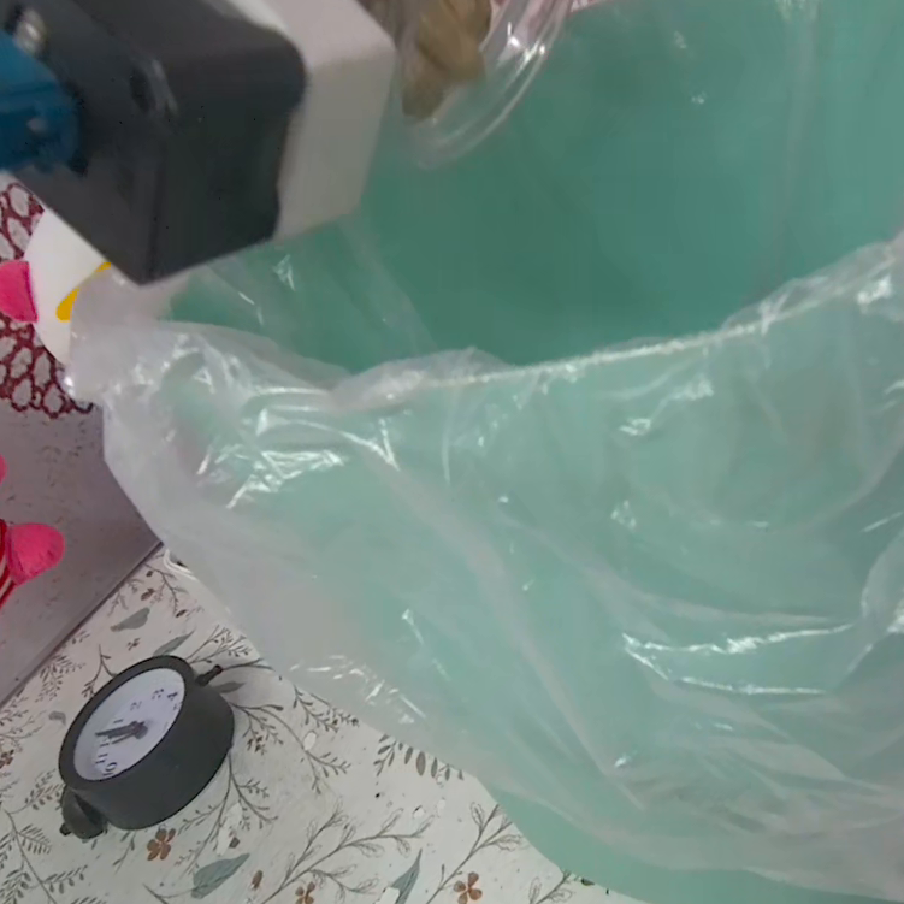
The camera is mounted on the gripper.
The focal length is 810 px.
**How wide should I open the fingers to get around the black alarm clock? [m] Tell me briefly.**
Looks like 0.116m.

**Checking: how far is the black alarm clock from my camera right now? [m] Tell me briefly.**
Approximately 0.460m.

